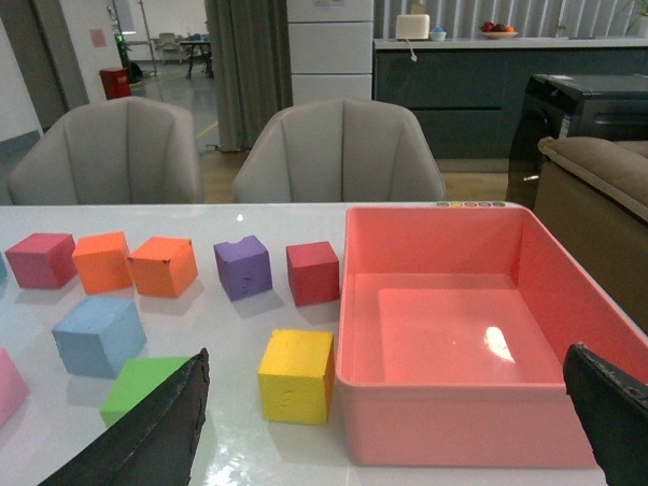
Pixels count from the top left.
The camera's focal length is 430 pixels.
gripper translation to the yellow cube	left 0.042 metres; down 0.200 metres; forward 0.205 metres
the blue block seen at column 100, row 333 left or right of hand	left
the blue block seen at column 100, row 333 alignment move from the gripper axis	left 0.242 metres; down 0.204 metres
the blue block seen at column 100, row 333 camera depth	0.424 metres
